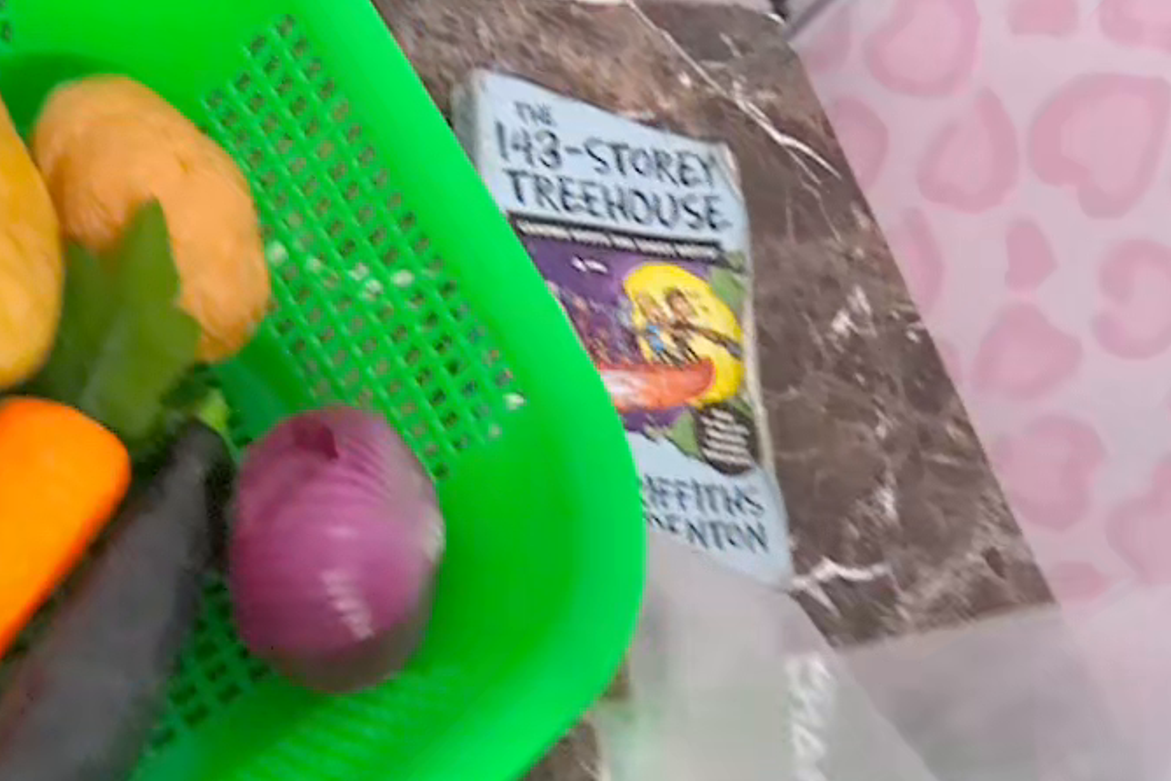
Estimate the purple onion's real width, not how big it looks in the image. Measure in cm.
5.7 cm
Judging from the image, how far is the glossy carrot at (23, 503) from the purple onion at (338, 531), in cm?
7.8 cm
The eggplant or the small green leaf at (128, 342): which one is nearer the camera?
the eggplant
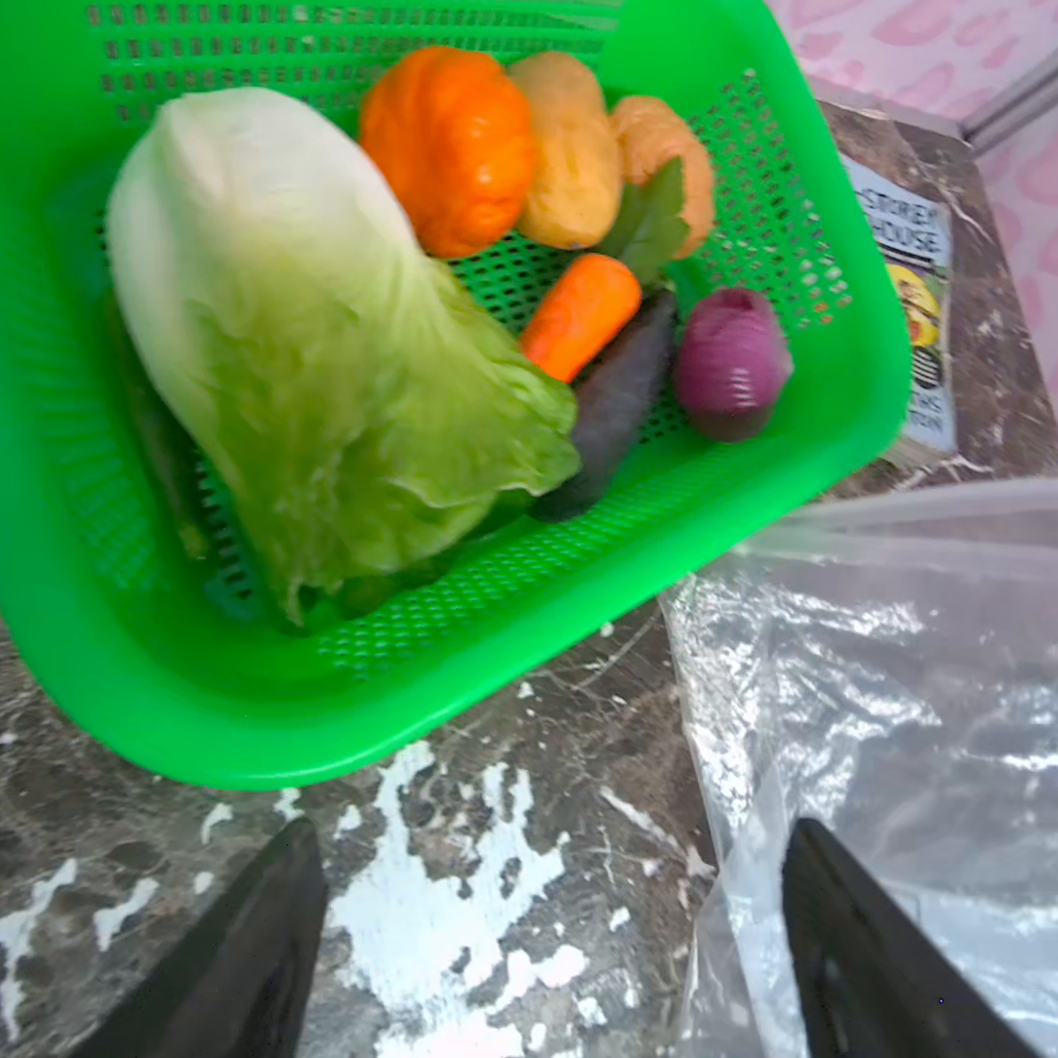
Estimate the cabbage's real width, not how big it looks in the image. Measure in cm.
9.3 cm
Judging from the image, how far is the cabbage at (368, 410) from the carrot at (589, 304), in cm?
16.3 cm
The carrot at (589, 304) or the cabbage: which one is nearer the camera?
the cabbage
